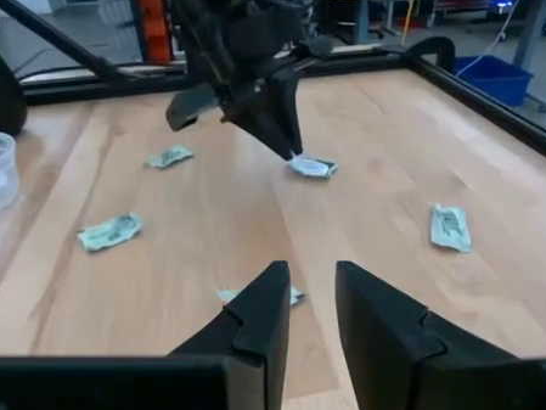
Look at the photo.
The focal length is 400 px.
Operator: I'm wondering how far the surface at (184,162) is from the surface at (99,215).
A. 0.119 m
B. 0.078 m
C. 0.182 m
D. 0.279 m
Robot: A
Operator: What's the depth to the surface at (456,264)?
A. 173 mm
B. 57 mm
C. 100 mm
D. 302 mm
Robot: D
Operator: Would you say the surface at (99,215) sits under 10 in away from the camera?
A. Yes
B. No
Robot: B
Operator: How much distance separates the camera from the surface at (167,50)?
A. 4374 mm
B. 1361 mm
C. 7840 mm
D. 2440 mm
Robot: D
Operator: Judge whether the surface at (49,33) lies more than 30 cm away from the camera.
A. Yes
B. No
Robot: A
